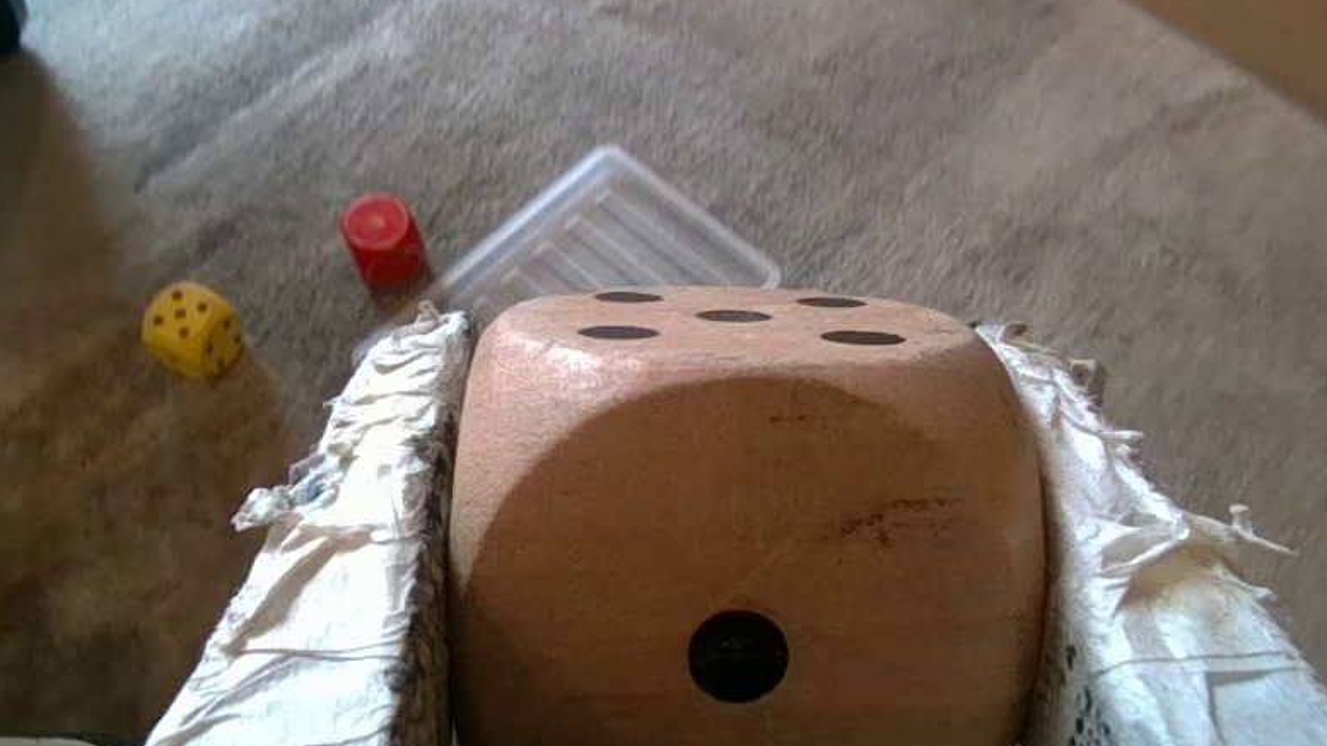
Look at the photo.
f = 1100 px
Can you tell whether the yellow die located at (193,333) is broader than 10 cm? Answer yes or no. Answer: No.
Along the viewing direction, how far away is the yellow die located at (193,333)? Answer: Depth: 772 mm.
